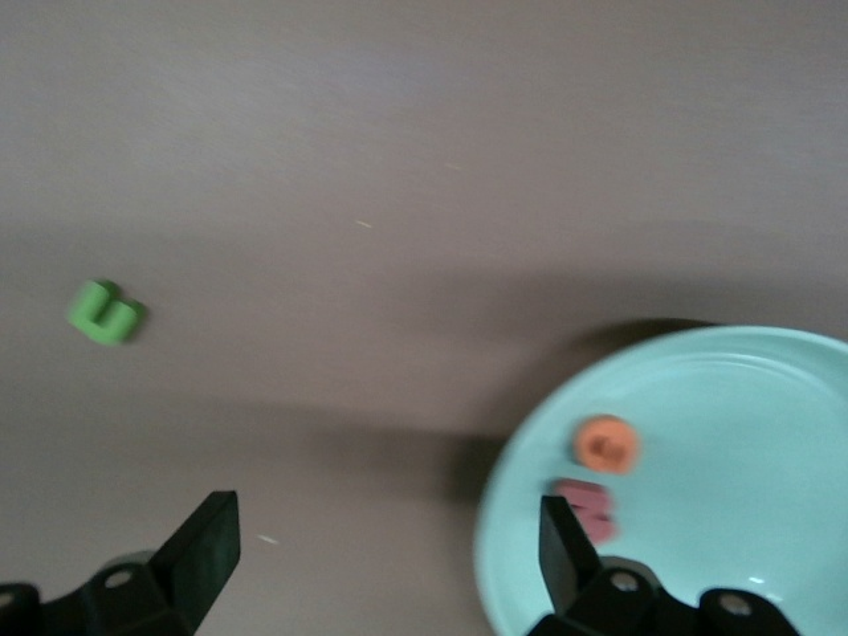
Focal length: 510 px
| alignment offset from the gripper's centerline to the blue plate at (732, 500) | right: 15.0 centimeters and down: 3.0 centimeters |
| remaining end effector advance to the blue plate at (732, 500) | 6.3 centimeters |
